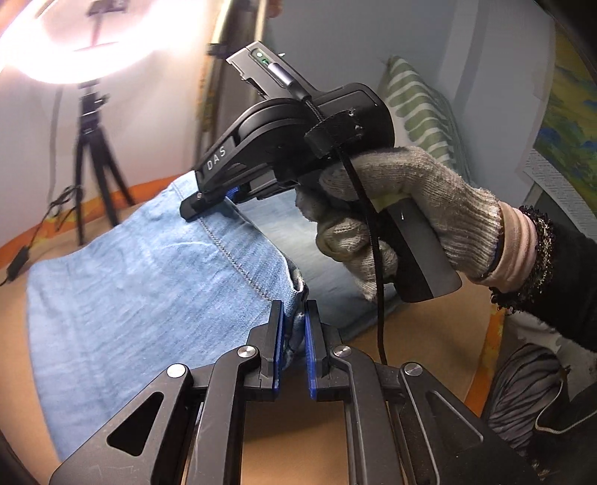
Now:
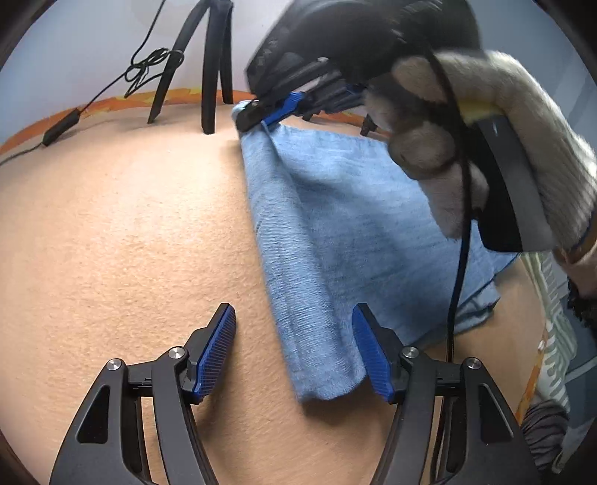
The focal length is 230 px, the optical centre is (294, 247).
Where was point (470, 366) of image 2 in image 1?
on the gripper
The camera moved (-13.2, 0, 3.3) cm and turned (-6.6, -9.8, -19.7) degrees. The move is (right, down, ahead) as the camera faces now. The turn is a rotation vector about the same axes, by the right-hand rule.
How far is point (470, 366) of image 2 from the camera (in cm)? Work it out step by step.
In image 1: it moves with the camera, so can't triangulate
Estimated depth ≈ 5.8 cm
